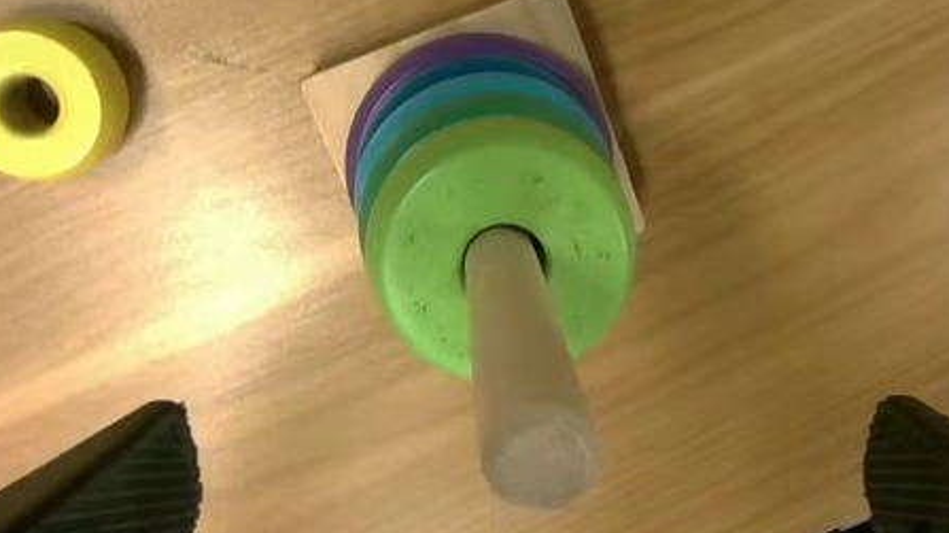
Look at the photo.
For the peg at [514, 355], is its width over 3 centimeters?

No

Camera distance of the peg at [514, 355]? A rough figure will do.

Looks like 0.12 meters.

